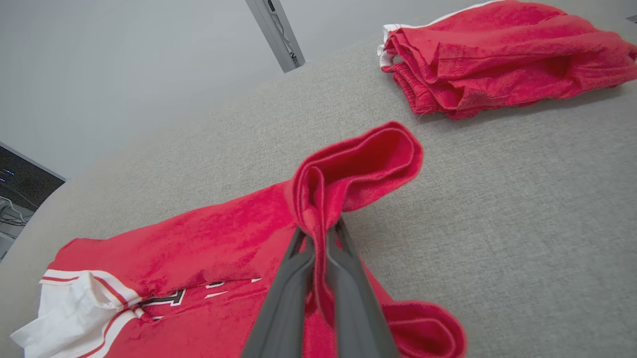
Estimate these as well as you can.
Is the grey bench @ x=497, y=198 more remote from the camera than the surface at x=110, y=316? Answer in JSON.
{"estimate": false}
Give me the range from the camera to the red garment @ x=198, y=244. (Unit: centimetres) Answer in JSON.
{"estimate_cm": 21.9}
From where this photo was taken, how far away is the surface at x=217, y=294? (Unit: centimetres) Answer in JSON.
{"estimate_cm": 19.3}
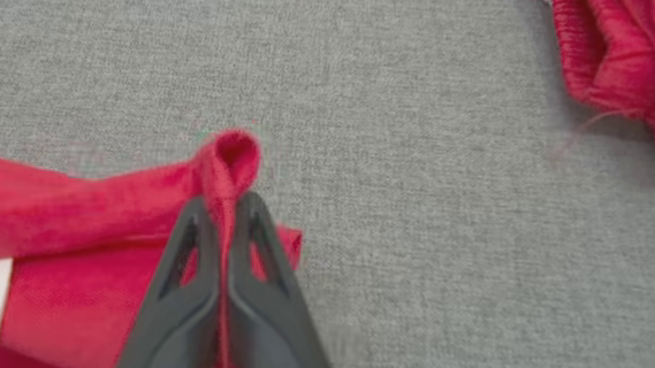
Is the surface at x=621, y=36 more remote from the camera than the surface at x=111, y=225? Answer in JSON.
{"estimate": true}
Give me the range from the camera to the surface at x=611, y=260. (Unit: centimetres) Answer in JSON.
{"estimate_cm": 15.9}
From where this photo was taken, how far away is the surface at x=391, y=17? (Unit: centimetres) Answer in JSON.
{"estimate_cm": 19.8}
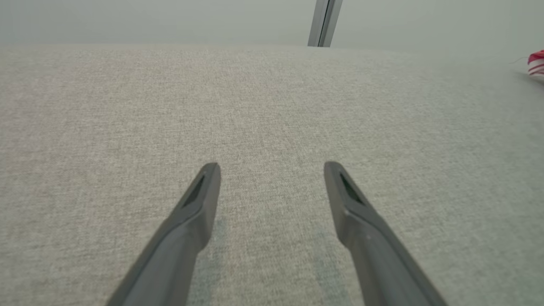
Is the surface at x=244, y=225 more remote from the camera than the surface at x=91, y=2? Answer in JSON.
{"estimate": false}
Give me the range from the camera to the surface at x=37, y=108. (Unit: centimetres) Answer in JSON.
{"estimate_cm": 17.9}
From where this photo was taken, how far away is the surface at x=21, y=151? (Unit: centimetres) Answer in JSON.
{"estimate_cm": 14.7}
